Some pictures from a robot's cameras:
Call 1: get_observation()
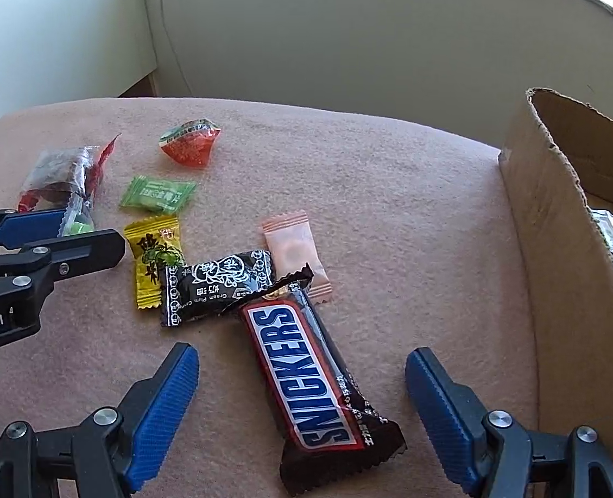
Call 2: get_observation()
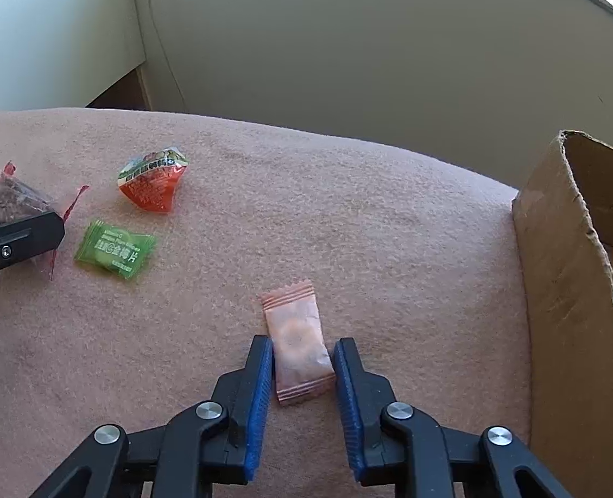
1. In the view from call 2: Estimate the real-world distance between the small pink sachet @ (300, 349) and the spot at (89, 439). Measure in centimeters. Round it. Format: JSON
{"estimate_cm": 8}
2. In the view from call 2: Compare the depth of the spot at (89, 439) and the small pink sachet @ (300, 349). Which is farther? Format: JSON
{"estimate": "small pink sachet @ (300, 349)"}
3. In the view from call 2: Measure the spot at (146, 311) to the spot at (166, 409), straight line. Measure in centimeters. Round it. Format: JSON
{"estimate_cm": 4}
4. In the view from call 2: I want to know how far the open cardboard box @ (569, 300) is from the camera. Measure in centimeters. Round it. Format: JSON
{"estimate_cm": 9}
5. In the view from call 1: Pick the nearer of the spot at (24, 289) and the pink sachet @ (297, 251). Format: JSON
{"estimate": "spot at (24, 289)"}
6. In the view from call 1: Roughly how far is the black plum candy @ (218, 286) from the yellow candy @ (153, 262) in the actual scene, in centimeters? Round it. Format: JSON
{"estimate_cm": 4}
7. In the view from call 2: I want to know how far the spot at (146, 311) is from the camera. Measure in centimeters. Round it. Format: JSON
{"estimate_cm": 13}
